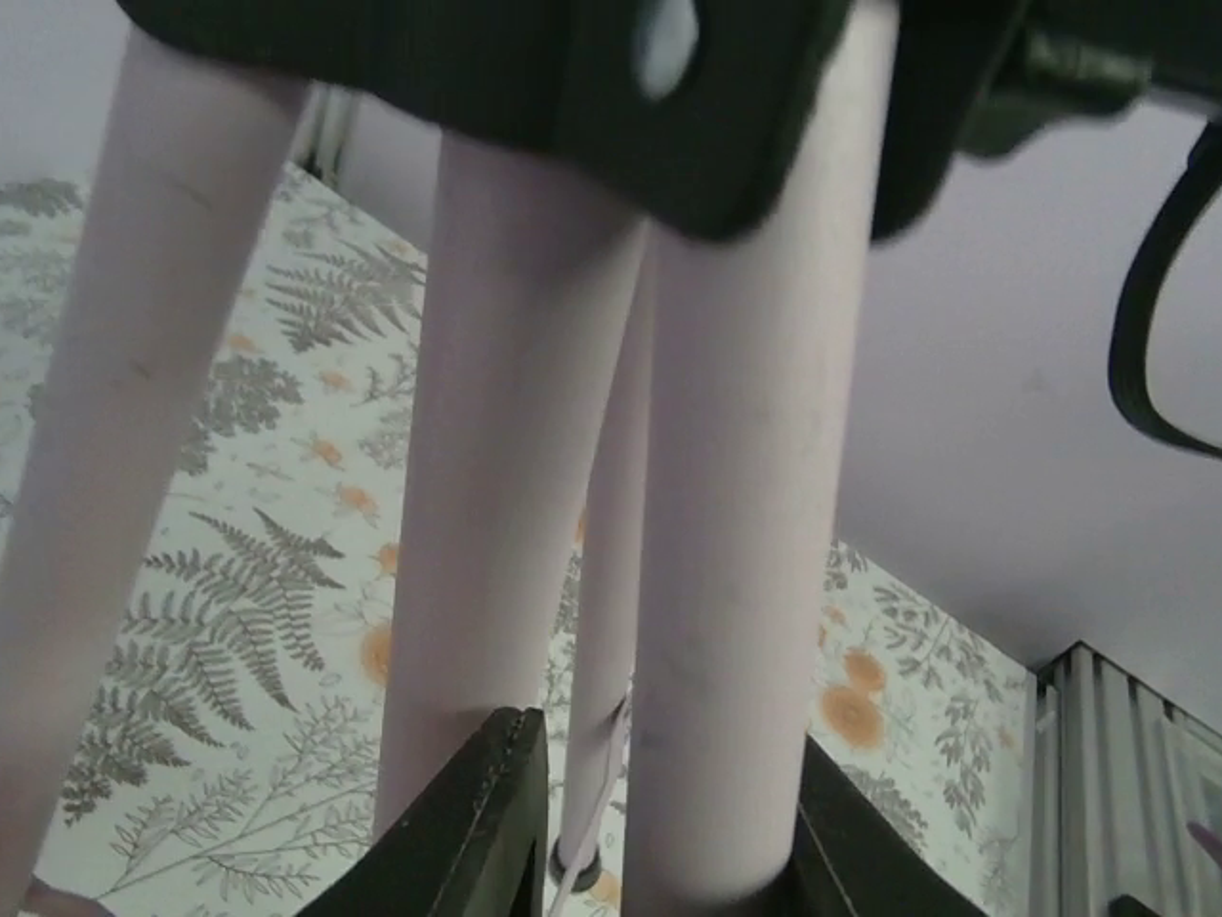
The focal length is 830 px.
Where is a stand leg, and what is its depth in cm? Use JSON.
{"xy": [757, 297], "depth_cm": 5.1}
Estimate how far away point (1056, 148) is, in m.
0.48
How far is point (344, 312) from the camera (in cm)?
54.5
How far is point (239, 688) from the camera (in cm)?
33.4
